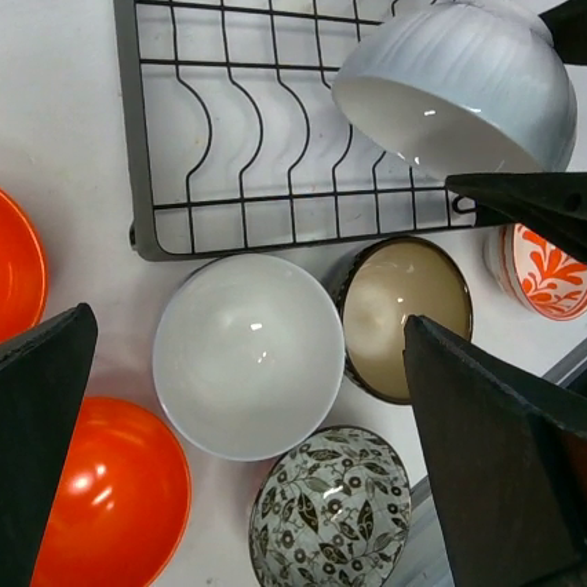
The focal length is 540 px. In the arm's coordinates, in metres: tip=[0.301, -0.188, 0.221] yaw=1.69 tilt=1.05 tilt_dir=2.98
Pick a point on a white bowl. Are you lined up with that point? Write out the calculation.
White bowl: at (459, 84)
Spot straight below the gripper: (117, 317)
Offset right in the picture ≈ 0.091 m
Offset up in the picture ≈ 0.091 m
Picture right, in the arm's axes = (cos(yaw), sin(yaw)) = (cos(1.69), sin(1.69)) = (-0.119, 0.993)
Picture up, in the arm's axes = (-sin(yaw), cos(yaw)) = (-0.993, -0.119)
Move = offset right × picture right + offset up × picture up = 0.091 × (-0.119, 0.993) + 0.091 × (-0.993, -0.119) = (-0.101, 0.080) m
Target = tip + move = (0.301, -0.188) + (-0.101, 0.080) = (0.200, -0.108) m
Distance to move = √((-0.101)² + 0.080²) = 0.129 m
Lined up (within 0.02 m)? 0.129 ≥ 0.02, so no
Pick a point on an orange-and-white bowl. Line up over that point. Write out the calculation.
Orange-and-white bowl: at (536, 273)
Spot straight below the gripper: (117, 317)
Offset right in the picture ≈ 0.359 m
Offset up in the picture ≈ 0.042 m
Picture right, in the arm's axes = (cos(yaw), sin(yaw)) = (cos(1.69), sin(1.69)) = (-0.119, 0.993)
Picture up, in the arm's axes = (-sin(yaw), cos(yaw)) = (-0.993, -0.119)
Move = offset right × picture right + offset up × picture up = 0.359 × (-0.119, 0.993) + 0.042 × (-0.993, -0.119) = (-0.084, 0.351) m
Target = tip + move = (0.301, -0.188) + (-0.084, 0.351) = (0.217, 0.163) m
Distance to move = √((-0.084)² + 0.351²) = 0.361 m
Lined up to begin with (within 0.02 m)? 0.361 ≥ 0.02, so no
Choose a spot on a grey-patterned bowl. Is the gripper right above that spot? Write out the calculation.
Grey-patterned bowl: at (331, 510)
Spot straight below the gripper: (117, 317)
Offset right in the picture ≈ 0.155 m
Offset up in the picture ≈ -0.136 m
Picture right, in the arm's axes = (cos(yaw), sin(yaw)) = (cos(1.69), sin(1.69)) = (-0.119, 0.993)
Picture up, in the arm's axes = (-sin(yaw), cos(yaw)) = (-0.993, -0.119)
Move = offset right × picture right + offset up × picture up = 0.155 × (-0.119, 0.993) + (-0.136) × (-0.993, -0.119) = (0.117, 0.170) m
Target = tip + move = (0.301, -0.188) + (0.117, 0.170) = (0.418, -0.018) m
Distance to move = √(0.117² + 0.170²) = 0.206 m
Lined up (within 0.02 m)? 0.206 ≥ 0.02, so no
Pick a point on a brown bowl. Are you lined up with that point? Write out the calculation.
Brown bowl: at (401, 277)
Spot straight below the gripper: (117, 317)
Offset right in the picture ≈ 0.201 m
Offset up in the picture ≈ 0.031 m
Picture right, in the arm's axes = (cos(yaw), sin(yaw)) = (cos(1.69), sin(1.69)) = (-0.119, 0.993)
Picture up, in the arm's axes = (-sin(yaw), cos(yaw)) = (-0.993, -0.119)
Move = offset right × picture right + offset up × picture up = 0.201 × (-0.119, 0.993) + 0.031 × (-0.993, -0.119) = (-0.055, 0.196) m
Target = tip + move = (0.301, -0.188) + (-0.055, 0.196) = (0.246, 0.008) m
Distance to move = √((-0.055)² + 0.196²) = 0.204 m
Lined up (within 0.02 m)? 0.204 ≥ 0.02, so no
